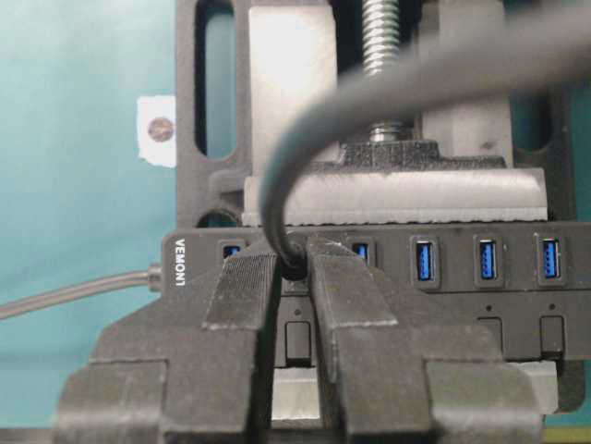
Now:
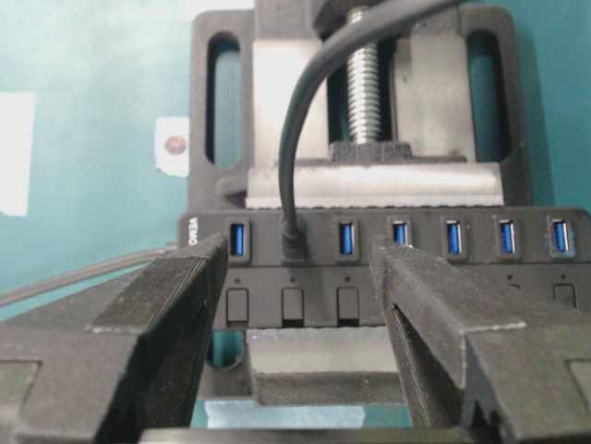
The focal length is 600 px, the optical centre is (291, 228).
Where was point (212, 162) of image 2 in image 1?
[204, 152]
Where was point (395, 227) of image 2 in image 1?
[419, 247]
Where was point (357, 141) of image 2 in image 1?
[374, 139]
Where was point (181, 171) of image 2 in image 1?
[168, 161]
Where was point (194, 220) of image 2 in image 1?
[181, 242]
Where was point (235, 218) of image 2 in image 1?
[230, 239]
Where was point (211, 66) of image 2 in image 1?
[201, 33]
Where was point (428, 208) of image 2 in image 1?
[457, 224]
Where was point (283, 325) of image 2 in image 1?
[286, 364]
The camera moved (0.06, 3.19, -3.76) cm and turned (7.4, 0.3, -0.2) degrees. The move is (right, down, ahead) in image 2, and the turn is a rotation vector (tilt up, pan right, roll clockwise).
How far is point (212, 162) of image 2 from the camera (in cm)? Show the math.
Match in image 1: (204, 152)
Lens distortion: small
With the camera's turn undone = (204, 152) rotated by (-7.4, -0.3, 0.2) degrees = (202, 230)
Parallax in y = 230 - 162 = 68 px
Pixels from centre = 230 - 228 = 2 px
Depth = (focal length * move down - pixels from centre * move ahead) / parallax = (600 * 3.19 - 2 * (-3.76)) / 68 = (1914 - (-7.52)) / 68 = 1921.52 / 68 = 28.3 cm
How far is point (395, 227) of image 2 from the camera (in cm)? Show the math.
Match in image 1: (419, 247)
Lens distortion: small
With the camera's turn undone = (419, 247) rotated by (-7.4, -0.3, 0.2) degrees = (417, 326)
Parallax in y = 326 - 227 = 99 px
Pixels from centre = 326 - 228 = 98 px
Depth = (focal length * move down - pixels from centre * move ahead) / parallax = (600 * 3.19 - 98 * (-3.76)) / 99 = (1914 - (-368.48)) / 99 = 2282.48 / 99 = 23.1 cm
